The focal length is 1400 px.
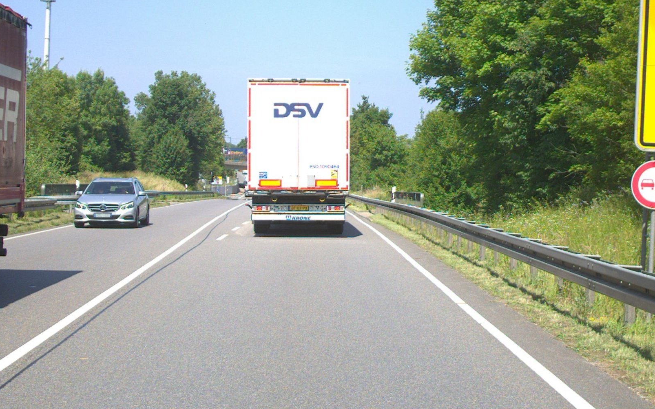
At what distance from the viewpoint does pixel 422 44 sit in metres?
56.0

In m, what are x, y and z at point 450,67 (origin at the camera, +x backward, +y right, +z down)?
(-52.70, 4.62, -5.16)

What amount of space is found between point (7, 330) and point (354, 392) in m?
4.80

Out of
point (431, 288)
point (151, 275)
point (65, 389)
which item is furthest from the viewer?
point (151, 275)

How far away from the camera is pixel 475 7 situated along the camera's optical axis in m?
50.7

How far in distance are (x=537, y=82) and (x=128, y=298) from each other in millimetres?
28528

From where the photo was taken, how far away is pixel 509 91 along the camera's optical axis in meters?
45.5

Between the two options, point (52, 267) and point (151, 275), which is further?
point (52, 267)

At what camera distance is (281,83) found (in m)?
34.2

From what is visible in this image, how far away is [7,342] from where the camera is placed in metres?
12.5

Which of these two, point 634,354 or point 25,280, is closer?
point 634,354

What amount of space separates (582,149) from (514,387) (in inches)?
1318

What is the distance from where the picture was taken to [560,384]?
10509mm

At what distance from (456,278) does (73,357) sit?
34.7ft

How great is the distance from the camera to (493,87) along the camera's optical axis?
47787 mm

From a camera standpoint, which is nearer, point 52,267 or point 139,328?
point 139,328

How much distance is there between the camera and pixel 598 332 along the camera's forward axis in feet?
45.4

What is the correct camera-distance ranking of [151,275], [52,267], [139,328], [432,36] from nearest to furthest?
[139,328] < [151,275] < [52,267] < [432,36]

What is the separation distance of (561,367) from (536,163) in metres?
33.9

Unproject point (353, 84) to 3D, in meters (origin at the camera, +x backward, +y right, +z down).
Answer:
(-34.26, 0.64, -2.93)

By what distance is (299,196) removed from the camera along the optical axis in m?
37.7

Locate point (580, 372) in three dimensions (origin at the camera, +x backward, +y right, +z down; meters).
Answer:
(-11.16, 2.02, 1.33)

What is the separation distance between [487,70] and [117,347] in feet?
120
